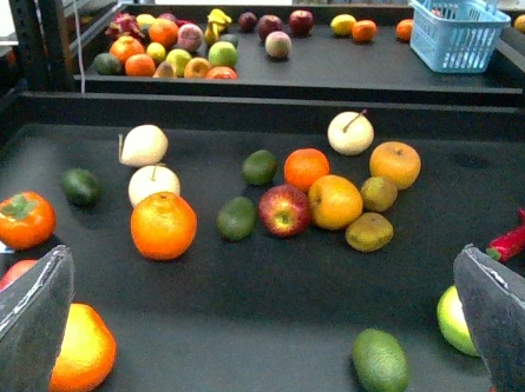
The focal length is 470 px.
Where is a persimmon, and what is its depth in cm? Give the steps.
Pixel: (24, 218)
Endpoints: (11, 196), (36, 247)
Size in pixels = √((36 - 11)² + (247 - 196)²) = 57 px
Actual size ≈ 8.4 cm
Distance = focal length · actual size / size in pixels = 470 · 8.4 / 57 = 69.3 cm
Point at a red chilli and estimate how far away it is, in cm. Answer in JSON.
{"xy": [514, 236], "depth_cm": 69.5}
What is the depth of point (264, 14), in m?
1.87
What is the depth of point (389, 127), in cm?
100.8
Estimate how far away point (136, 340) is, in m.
0.57
